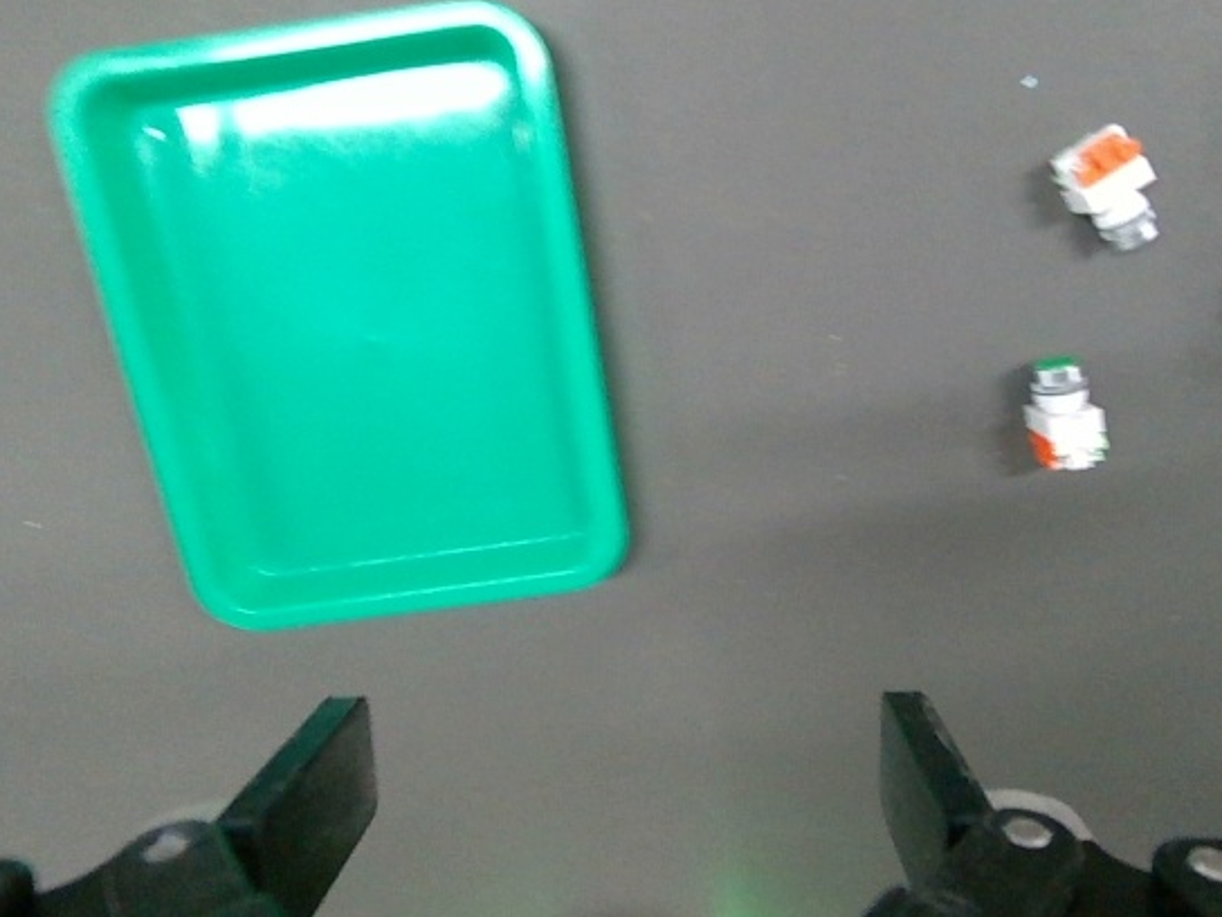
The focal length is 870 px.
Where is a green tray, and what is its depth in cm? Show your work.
Position in the image: (344, 302)
Opposite edges: (290, 26), (390, 613)
Apparent size = sqrt((390 - 290)**2 + (613 - 26)**2) = 595 px
Actual size ~ 33.2 cm
Distance = focal length * actual size / apparent size = 870 * 33.2 / 595 = 48.5 cm
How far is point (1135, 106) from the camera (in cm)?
48.7
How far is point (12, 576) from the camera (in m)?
0.547
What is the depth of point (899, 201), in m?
0.498
